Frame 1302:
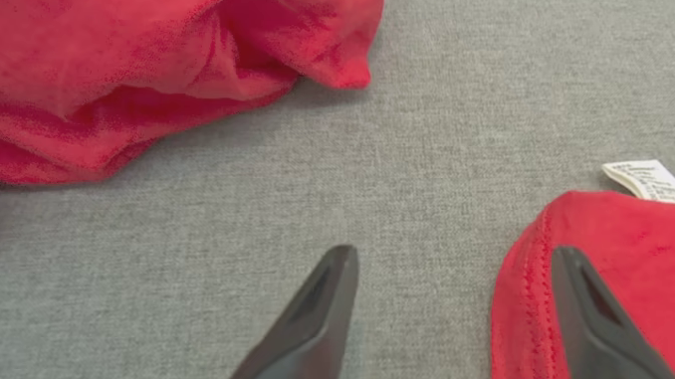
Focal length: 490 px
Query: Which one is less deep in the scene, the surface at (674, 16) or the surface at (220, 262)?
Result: surface at (220, 262)
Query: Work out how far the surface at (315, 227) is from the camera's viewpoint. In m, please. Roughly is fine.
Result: 0.16
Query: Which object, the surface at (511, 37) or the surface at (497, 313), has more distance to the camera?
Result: surface at (511, 37)
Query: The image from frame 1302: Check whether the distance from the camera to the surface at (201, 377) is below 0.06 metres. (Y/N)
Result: N
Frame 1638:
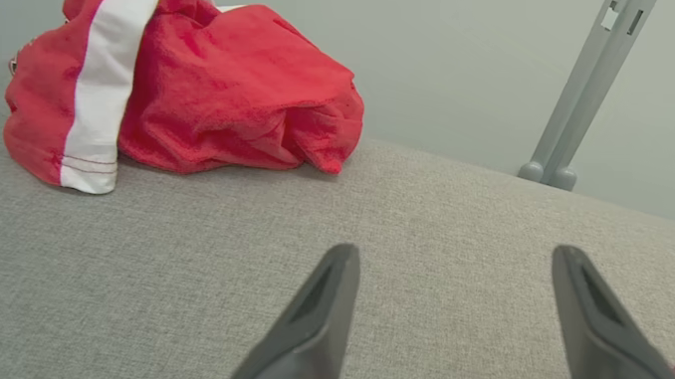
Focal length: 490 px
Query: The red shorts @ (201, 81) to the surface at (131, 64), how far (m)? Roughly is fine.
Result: 0.04
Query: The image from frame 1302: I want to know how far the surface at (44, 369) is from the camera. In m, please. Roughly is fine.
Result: 0.14
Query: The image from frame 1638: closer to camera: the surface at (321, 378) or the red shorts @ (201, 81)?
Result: surface at (321, 378)
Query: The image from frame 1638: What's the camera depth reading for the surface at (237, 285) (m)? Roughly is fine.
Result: 0.25
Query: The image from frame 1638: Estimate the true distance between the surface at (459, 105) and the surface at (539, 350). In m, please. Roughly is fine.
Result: 0.54
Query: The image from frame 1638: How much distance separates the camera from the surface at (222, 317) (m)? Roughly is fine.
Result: 0.23
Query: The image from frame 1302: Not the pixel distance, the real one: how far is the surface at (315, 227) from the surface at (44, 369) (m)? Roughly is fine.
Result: 0.08
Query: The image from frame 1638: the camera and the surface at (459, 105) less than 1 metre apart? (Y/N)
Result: Y
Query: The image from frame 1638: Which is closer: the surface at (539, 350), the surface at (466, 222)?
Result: surface at (539, 350)
